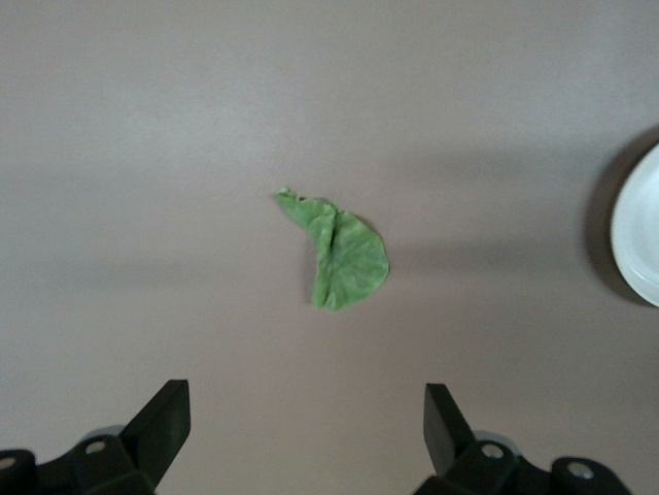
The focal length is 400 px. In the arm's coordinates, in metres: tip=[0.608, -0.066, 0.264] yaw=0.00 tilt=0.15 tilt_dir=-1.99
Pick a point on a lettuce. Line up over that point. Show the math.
Lettuce: pixel (344, 257)
Where the gripper would land: (338, 254)
Error right in the image: about 0.007 m
Error up in the image: about -0.003 m
Image right, in the arm's axes = (cos(yaw), sin(yaw)) = (cos(0.00), sin(0.00)) = (1.000, 0.000)
Image up, in the arm's axes = (-sin(yaw), cos(yaw)) = (0.000, 1.000)
Move = error right * image right + error up * image up = 0.007 * (1.000, 0.000) + (-0.003) * (0.000, 1.000) = (0.007, -0.003) m
Target = tip + move = (0.608, -0.066) + (0.007, -0.003) = (0.615, -0.069) m
Distance to move = sqrt(0.007^2 + (-0.003)^2) = 0.008 m
Lined up before moving (within 0.02 m)? 0.008 < 0.02, so yes
